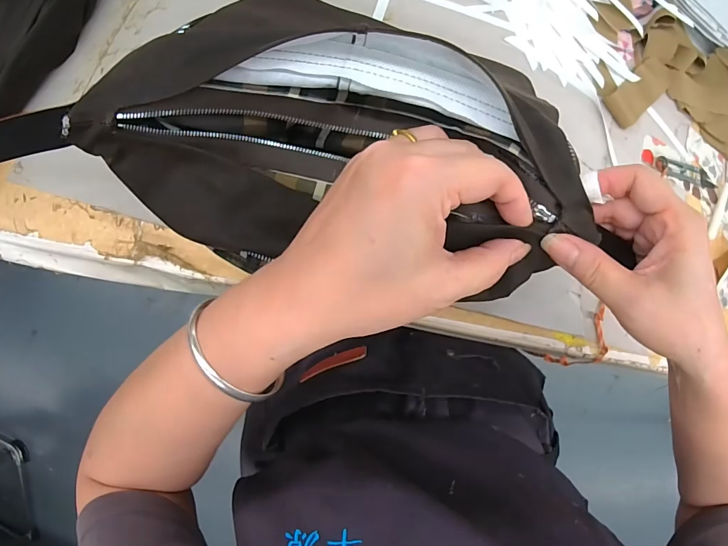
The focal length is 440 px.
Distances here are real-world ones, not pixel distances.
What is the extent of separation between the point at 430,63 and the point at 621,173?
11.4cm

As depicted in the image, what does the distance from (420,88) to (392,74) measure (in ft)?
0.052

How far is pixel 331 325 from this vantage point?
0.175 m

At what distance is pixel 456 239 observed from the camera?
207mm

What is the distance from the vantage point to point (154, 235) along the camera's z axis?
1.046 ft

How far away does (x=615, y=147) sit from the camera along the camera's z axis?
36.4cm

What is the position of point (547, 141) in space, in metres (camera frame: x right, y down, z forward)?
(0.089, -0.069, 0.198)

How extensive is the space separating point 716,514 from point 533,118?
0.306 m

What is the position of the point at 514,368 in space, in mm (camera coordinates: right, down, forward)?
(153, 97, 418)

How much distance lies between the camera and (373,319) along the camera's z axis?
177mm

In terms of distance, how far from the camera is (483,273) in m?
0.193

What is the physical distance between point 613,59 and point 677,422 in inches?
14.69

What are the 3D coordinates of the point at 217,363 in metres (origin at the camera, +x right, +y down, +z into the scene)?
(-0.067, 0.038, 0.186)

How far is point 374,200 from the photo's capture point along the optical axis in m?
0.164

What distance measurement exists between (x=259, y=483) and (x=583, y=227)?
0.763 ft

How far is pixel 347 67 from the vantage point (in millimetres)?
202

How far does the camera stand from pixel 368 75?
0.202 meters
